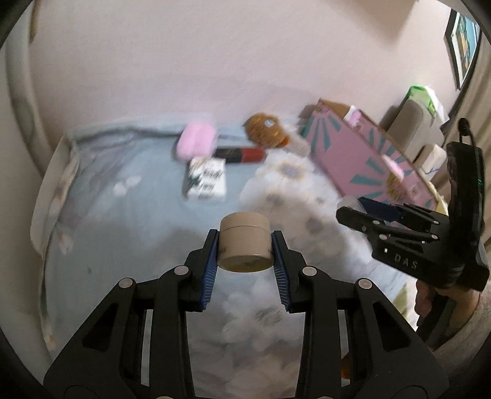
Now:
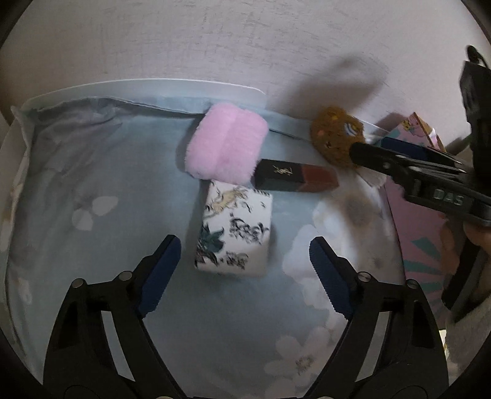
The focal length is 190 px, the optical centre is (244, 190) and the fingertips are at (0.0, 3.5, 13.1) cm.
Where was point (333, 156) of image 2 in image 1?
[263, 141]
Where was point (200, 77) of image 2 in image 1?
[178, 111]
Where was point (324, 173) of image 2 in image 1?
[259, 152]
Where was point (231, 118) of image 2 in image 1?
[197, 128]
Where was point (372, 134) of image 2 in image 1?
[296, 125]
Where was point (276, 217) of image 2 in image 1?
[229, 176]
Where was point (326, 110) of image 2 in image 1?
[253, 116]
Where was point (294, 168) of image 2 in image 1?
[237, 151]
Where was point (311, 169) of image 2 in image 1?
[248, 151]
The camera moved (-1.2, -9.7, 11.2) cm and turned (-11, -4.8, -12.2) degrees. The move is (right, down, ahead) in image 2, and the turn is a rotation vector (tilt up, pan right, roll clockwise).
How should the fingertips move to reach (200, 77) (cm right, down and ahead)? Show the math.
In image 1: (178, 111)
Lens distortion: too large to triangulate
Depth ~ 13.7 cm
Right of the camera ~ -3.8 cm
Down from the camera ~ -9.6 cm
From the fingertips = (right, down, depth) - fingertips = (-3.8, -9.6, 13.7) - (0.0, 3.5, 13.1) = (-3.8, -13.1, 0.6) cm
Between the fingers? no
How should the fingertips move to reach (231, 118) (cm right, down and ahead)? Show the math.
In image 1: (197, 128)
Lens distortion: too large to triangulate
Depth ~ 13.7 cm
Right of the camera ~ -1.0 cm
Down from the camera ~ -5.5 cm
From the fingertips = (right, down, depth) - fingertips = (-1.0, -5.5, 13.7) - (0.0, 3.5, 13.1) = (-1.0, -9.0, 0.6) cm
Between the fingers? no
